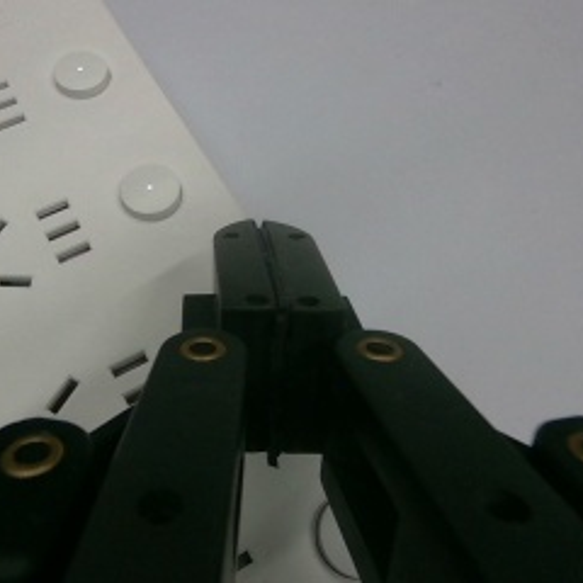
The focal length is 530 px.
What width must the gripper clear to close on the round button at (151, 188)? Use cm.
1.4
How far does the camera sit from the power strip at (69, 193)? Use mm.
125
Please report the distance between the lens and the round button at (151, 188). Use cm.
12.4
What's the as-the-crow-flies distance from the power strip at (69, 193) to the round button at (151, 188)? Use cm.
2.0
